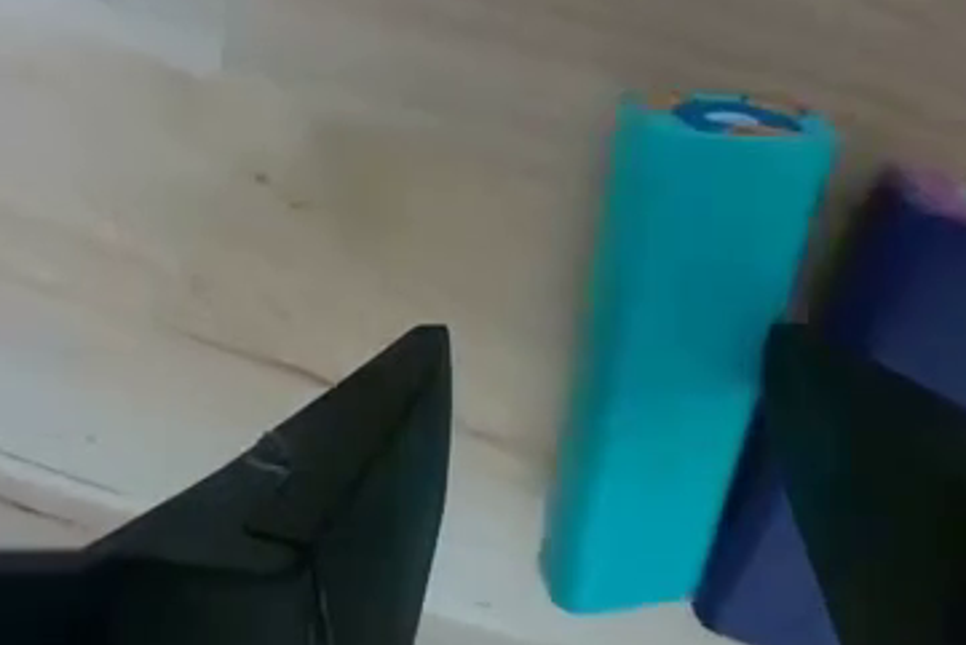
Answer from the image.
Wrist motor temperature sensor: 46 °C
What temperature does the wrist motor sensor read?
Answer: 46 °C
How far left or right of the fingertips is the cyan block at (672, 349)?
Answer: right 0.5 centimetres
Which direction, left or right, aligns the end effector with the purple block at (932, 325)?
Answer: right
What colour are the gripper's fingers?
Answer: Black
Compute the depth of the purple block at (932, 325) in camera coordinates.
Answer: 10.6 centimetres
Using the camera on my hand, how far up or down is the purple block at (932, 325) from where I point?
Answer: up 0.6 centimetres
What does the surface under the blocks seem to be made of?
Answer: It seems to be made of wood.
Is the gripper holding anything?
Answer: The jaws are open on either side of a cyan block and don't have it clamped between them.
